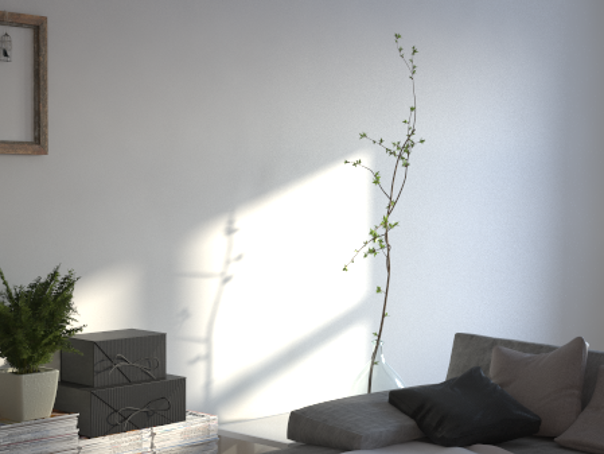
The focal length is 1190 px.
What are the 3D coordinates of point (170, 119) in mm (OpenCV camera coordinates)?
(-497, -405, 4498)

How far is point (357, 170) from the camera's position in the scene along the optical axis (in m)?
5.29

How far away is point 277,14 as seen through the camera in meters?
4.90

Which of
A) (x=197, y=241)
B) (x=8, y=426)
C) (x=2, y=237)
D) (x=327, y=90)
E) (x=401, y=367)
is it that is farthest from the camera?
(x=401, y=367)

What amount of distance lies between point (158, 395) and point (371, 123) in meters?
1.79

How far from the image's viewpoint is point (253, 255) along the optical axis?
190 inches

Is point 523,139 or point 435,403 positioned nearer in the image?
point 435,403

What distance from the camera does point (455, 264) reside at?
5.85 meters

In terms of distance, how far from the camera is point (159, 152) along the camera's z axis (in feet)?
14.6

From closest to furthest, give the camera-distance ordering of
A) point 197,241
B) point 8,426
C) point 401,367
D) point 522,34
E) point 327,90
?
point 8,426
point 197,241
point 327,90
point 401,367
point 522,34

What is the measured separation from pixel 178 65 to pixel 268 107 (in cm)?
50

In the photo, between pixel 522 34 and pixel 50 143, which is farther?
pixel 522 34

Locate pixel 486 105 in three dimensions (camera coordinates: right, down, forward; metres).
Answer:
(0.92, -0.61, 6.00)

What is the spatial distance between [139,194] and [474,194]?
2.12 m

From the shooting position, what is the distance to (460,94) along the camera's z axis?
5840mm

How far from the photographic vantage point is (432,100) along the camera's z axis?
5677 millimetres

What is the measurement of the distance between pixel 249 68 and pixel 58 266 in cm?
119

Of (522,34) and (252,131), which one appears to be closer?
(252,131)

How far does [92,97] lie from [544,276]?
3.10 meters

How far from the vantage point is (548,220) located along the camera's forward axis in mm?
6454

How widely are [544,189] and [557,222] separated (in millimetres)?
232

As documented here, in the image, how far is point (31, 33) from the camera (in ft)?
13.3

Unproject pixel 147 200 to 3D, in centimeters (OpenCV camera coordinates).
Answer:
(-57, -10, 443)
